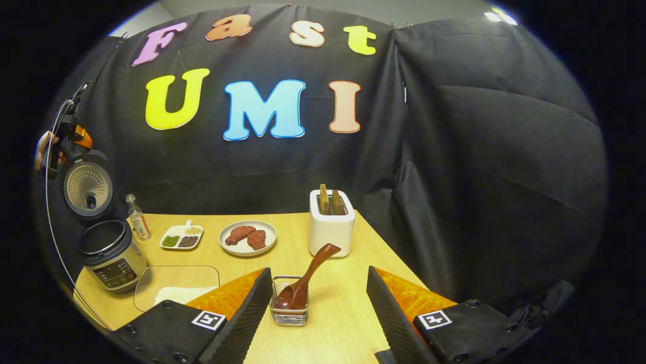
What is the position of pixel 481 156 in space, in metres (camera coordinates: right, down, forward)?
(0.653, -0.129, 0.589)

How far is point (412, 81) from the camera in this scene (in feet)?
2.94

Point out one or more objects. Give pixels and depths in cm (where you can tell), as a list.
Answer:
- chopstick holder [290, 313]: 28.0 cm
- clear tray [177, 284]
- white utensil box [330, 231]: 52.2 cm
- rice cooker [111, 258]
- wooden table [324, 338]: 26.6 cm
- small divided dish [181, 238]: 54.5 cm

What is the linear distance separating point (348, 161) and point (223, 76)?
83.8 cm

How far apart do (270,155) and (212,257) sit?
59.0 cm

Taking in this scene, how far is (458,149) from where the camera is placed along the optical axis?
2.332 ft

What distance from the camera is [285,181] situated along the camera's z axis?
0.98m

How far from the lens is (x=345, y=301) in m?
0.38

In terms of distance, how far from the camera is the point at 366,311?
346mm

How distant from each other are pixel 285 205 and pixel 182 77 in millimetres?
955

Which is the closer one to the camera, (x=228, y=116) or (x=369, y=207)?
(x=228, y=116)

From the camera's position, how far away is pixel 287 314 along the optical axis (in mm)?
279

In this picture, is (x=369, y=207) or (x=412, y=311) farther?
(x=369, y=207)

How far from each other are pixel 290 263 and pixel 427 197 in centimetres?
77.3

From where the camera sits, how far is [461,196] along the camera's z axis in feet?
2.33

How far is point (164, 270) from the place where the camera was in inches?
14.79

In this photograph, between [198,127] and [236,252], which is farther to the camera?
[198,127]

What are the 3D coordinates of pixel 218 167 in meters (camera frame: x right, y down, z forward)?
(-0.492, -0.085, 0.823)
